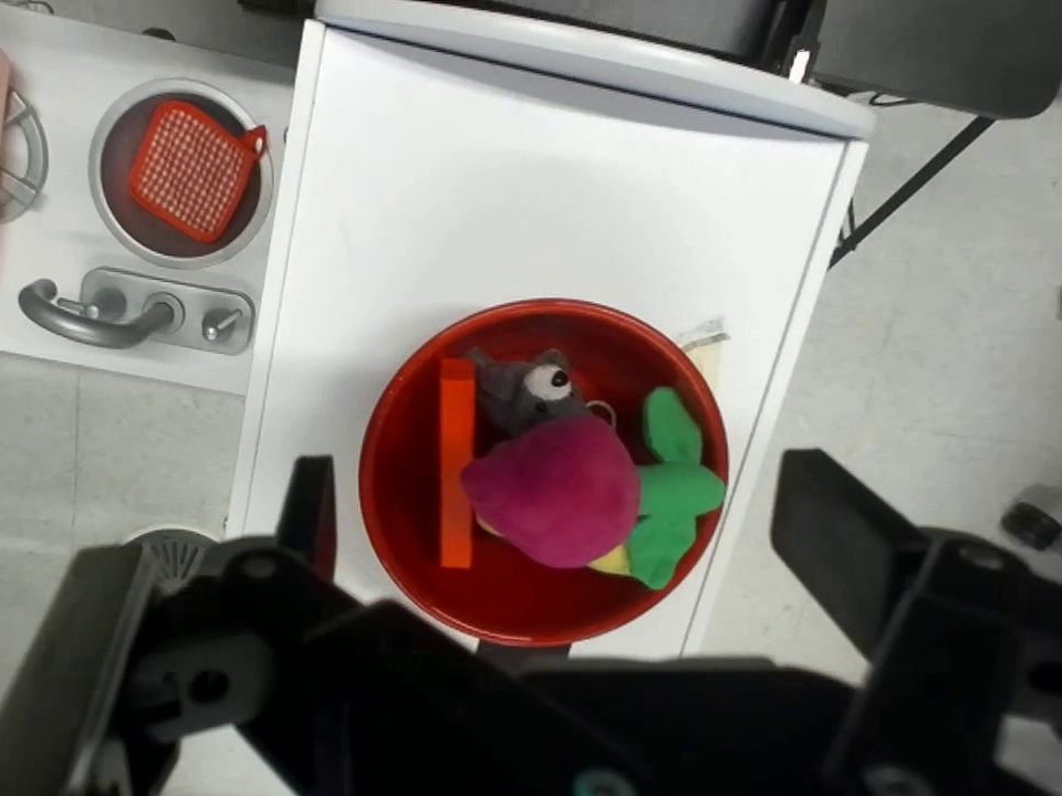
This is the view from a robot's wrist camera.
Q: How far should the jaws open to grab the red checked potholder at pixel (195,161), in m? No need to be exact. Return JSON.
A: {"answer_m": 0.11}
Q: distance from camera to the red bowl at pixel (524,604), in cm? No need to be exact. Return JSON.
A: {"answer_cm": 39}
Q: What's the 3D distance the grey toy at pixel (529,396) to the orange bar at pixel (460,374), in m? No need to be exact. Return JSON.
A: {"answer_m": 0.03}
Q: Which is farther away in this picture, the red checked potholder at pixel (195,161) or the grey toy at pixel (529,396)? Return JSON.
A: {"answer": "red checked potholder"}
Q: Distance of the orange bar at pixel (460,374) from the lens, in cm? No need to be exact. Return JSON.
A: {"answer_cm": 35}
